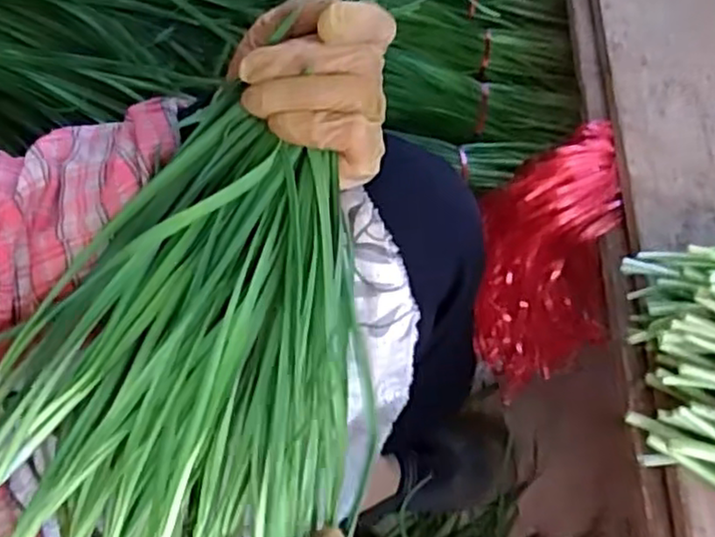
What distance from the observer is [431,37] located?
0.713 m

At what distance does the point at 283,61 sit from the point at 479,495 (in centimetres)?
54.8

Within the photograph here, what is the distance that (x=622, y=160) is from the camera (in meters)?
0.496

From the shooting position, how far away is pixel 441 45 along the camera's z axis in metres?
0.718

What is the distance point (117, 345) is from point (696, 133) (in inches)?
16.58

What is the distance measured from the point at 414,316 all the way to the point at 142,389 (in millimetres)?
140

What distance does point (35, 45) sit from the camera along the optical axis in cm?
58.2

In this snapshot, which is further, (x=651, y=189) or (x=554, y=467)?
(x=554, y=467)

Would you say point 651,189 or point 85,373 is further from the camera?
point 651,189

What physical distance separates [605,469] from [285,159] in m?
0.579

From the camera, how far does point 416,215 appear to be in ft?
1.123

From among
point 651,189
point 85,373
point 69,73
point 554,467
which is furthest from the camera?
point 554,467

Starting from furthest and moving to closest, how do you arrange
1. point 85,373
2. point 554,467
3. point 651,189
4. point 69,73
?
point 554,467, point 69,73, point 651,189, point 85,373

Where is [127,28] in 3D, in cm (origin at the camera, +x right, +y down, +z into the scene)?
(-21.0, -21.8, 59.2)

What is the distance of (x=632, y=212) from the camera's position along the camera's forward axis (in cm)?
47.8

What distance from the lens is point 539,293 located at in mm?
540

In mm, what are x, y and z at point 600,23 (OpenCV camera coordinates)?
(184, -192, 561)

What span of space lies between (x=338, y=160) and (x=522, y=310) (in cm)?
26.7

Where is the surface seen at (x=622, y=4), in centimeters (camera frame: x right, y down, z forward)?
(20.2, -20.7, 56.7)

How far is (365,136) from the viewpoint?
304 millimetres

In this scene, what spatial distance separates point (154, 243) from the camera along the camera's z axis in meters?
0.276

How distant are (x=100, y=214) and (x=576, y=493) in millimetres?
614
